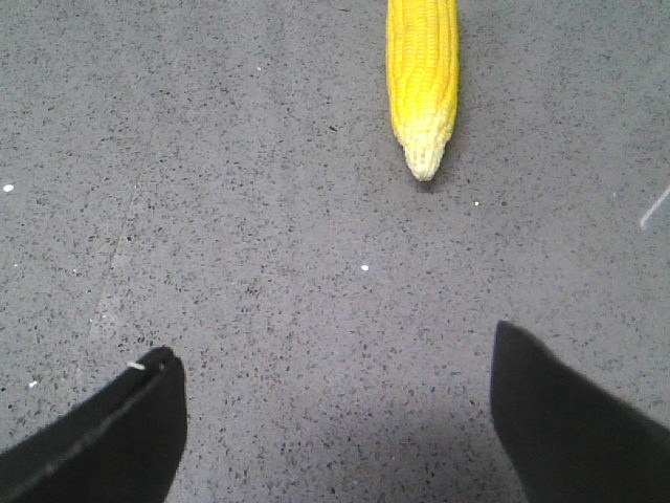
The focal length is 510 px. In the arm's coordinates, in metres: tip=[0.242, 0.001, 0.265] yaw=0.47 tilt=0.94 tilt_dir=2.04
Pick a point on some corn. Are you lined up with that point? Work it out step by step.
Corn: at (422, 26)
Going straight down, the gripper lands at: (343, 485)
Gap right in the picture ~ 0.059 m
Gap up in the picture ~ 0.274 m
Picture right, in the arm's axes = (cos(yaw), sin(yaw)) = (cos(0.47), sin(0.47)) = (0.892, 0.453)
Picture up, in the arm's axes = (-sin(yaw), cos(yaw)) = (-0.453, 0.892)
Move = gap right * picture right + gap up * picture up = 0.059 * (0.892, 0.453) + 0.274 * (-0.453, 0.892) = (-0.071, 0.271) m
New position = tip + move = (0.242, 0.001) + (-0.071, 0.271) = (0.171, 0.272) m
Distance to move = sqrt((-0.071)**2 + 0.271**2) = 0.280 m
Lined up (within 0.02 m)? 0.280 >= 0.02, so no
